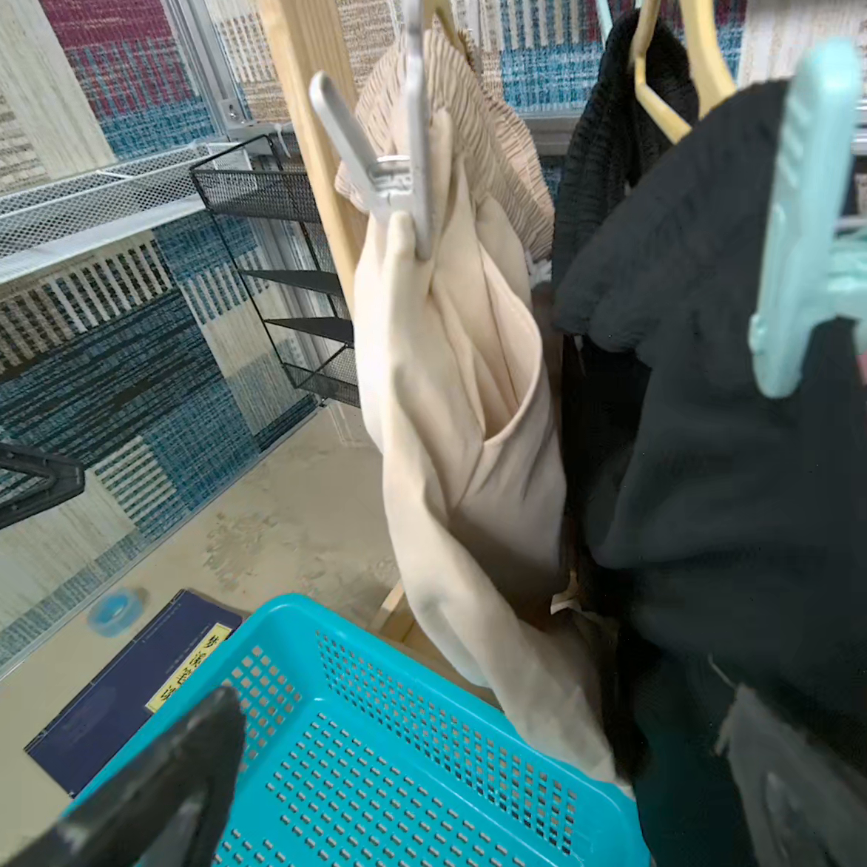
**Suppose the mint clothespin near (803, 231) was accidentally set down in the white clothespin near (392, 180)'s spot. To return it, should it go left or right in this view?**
right

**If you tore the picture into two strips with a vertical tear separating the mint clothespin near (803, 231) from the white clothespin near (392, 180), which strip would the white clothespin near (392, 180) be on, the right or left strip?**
left

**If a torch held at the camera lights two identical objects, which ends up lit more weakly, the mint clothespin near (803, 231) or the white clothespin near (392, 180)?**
the white clothespin

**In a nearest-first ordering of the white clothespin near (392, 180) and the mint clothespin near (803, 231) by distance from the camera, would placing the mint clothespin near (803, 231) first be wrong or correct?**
correct

